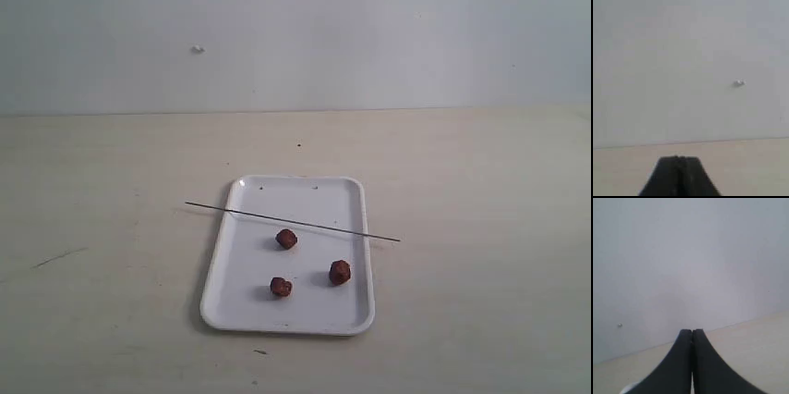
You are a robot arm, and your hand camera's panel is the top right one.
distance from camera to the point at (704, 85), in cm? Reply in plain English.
The range from the camera to the point at (704, 85) is 65.7 centimetres.
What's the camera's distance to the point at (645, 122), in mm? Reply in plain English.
The distance between the lens and the point at (645, 122) is 679 millimetres.
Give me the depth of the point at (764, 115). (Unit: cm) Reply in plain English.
The camera is separated from the point at (764, 115) by 69.4 centimetres.
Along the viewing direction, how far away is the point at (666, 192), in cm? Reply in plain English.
The point at (666, 192) has a depth from the camera of 9.0 centimetres.
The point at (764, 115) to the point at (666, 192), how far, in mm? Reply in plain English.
A string stretched from the point at (764, 115) to the point at (666, 192) would measure 624 millimetres.
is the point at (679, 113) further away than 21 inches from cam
yes
